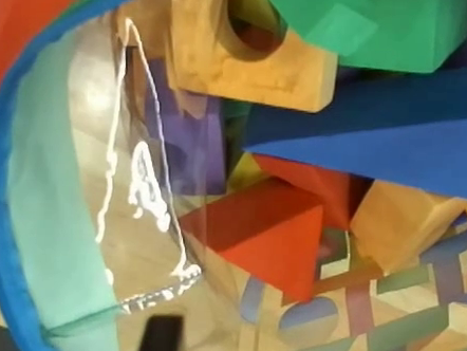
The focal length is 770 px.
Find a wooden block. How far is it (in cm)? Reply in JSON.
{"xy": [405, 216], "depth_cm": 40.7}
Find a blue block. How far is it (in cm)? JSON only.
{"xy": [455, 131], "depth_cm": 34.5}
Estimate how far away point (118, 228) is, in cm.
31.5
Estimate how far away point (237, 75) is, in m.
0.35
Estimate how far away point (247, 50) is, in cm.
35.3
